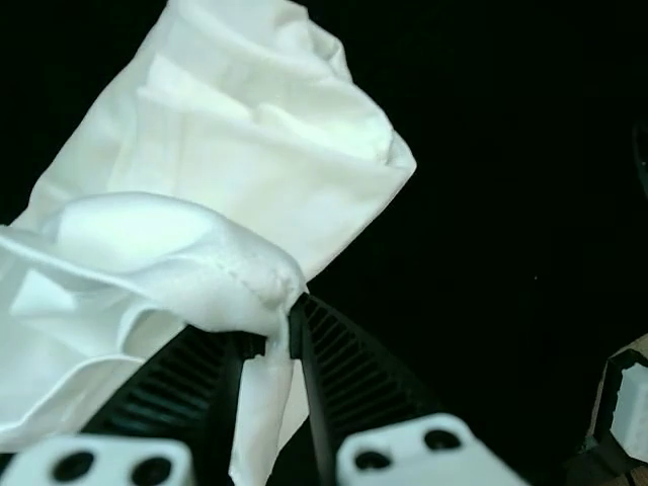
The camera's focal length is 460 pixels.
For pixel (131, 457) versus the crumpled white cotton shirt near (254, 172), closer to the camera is pixel (131, 457).
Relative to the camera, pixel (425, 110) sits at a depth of 202 mm.
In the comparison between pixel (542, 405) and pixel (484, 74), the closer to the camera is pixel (484, 74).
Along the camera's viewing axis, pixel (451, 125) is 203 mm out.
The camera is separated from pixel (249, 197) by 194 mm.
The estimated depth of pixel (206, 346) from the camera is 103 mm.
